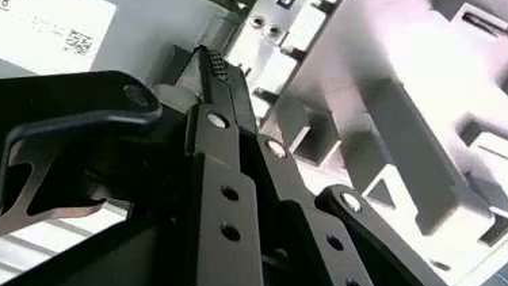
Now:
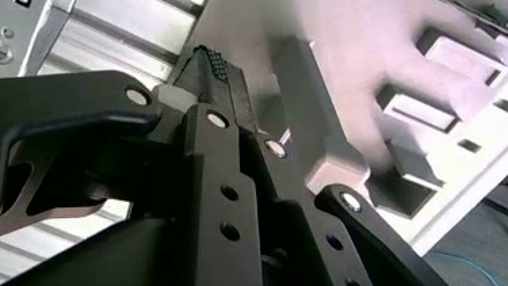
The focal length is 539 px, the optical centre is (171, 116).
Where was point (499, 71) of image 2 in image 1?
out of view
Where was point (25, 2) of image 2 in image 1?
hidden
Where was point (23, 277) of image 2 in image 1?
on the gripper
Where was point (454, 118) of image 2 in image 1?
out of view
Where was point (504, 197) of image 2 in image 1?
out of view
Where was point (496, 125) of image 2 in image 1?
out of view
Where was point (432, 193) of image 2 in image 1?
out of view
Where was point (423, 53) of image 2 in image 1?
out of view
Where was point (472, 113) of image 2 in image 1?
out of view
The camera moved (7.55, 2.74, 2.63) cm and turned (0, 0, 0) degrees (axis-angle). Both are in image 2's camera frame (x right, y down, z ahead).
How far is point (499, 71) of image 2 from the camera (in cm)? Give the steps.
In image 1: out of view, so can't triangulate
Estimated depth ~ 35.7 cm
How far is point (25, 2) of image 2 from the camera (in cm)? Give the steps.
In image 1: hidden, so can't triangulate
Estimated depth ~ 18.6 cm
